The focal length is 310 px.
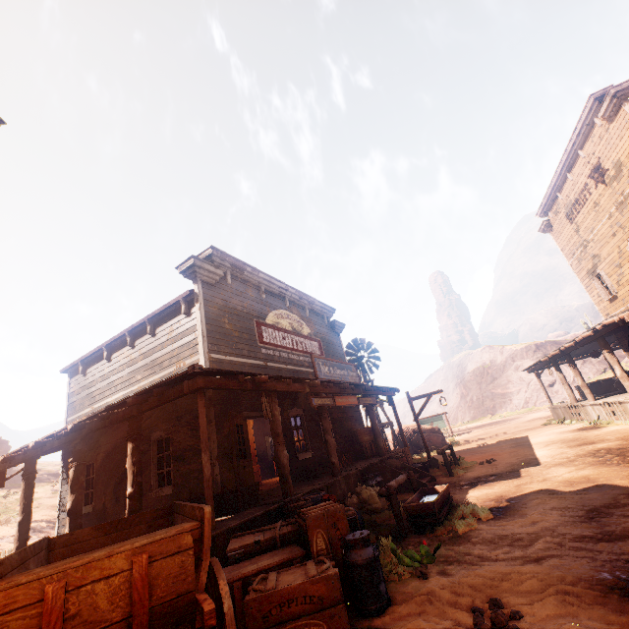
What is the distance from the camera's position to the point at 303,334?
14602mm

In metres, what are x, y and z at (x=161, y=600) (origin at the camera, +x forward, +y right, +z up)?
(2.13, -1.04, -1.93)

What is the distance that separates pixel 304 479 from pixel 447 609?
7.82 m

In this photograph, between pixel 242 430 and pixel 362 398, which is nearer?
pixel 242 430

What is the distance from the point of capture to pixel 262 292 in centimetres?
1294

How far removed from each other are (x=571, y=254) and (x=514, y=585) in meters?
22.3

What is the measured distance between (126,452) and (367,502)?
7.55 m

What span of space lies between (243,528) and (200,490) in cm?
281

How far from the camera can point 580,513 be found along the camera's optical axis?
513 cm

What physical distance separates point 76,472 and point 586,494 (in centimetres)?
1133

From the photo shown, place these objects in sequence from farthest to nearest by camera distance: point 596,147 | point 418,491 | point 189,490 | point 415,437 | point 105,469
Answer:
1. point 415,437
2. point 596,147
3. point 105,469
4. point 189,490
5. point 418,491

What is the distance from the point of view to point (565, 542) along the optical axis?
14.0 feet

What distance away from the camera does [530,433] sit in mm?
17453

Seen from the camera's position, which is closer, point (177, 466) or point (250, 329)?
point (177, 466)

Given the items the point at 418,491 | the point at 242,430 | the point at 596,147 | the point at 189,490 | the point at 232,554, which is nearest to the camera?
the point at 232,554

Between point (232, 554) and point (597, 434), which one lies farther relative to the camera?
point (597, 434)

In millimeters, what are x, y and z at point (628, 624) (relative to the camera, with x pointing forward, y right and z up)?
(2645, 2640, -2607)

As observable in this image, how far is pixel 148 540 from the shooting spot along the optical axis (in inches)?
106

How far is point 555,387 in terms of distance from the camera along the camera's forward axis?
146ft

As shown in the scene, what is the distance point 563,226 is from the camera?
19453 millimetres

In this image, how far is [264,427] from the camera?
19469 millimetres

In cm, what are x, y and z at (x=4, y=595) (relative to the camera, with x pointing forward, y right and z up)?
(184, -182, -164)

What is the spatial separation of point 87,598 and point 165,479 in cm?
790
